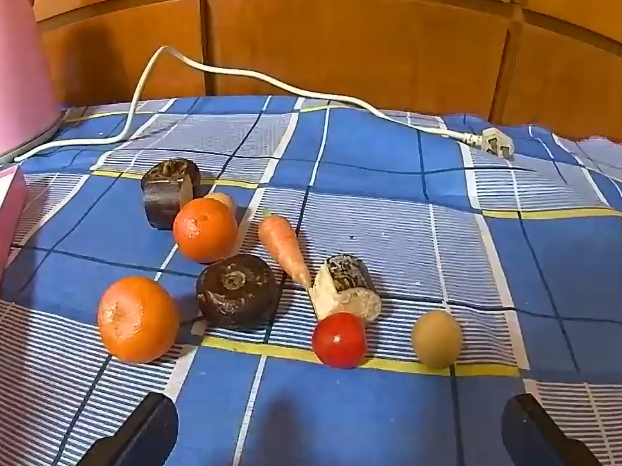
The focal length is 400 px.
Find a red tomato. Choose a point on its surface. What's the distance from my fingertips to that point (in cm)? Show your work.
Where the fingertips would meet: pixel (342, 387), depth ~ 12.9 cm
Red tomato: pixel (338, 339), depth ~ 17.4 cm
Forward = object depth - fingertip depth = 17.4 - 12.9 = 4.5 cm
Right of the fingertips ~ -0.2 cm
Down from the fingertips ~ -1.0 cm
Straight-line distance = sqrt(forward**2 + right**2 + down**2) = sqrt(4.5**2 + (-0.2)**2 + (-1.0)**2) = 4.6 cm
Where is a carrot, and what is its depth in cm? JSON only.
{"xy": [277, 234], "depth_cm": 23.7}
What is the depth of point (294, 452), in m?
0.15
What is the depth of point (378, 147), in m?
0.36
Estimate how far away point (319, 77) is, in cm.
46.3
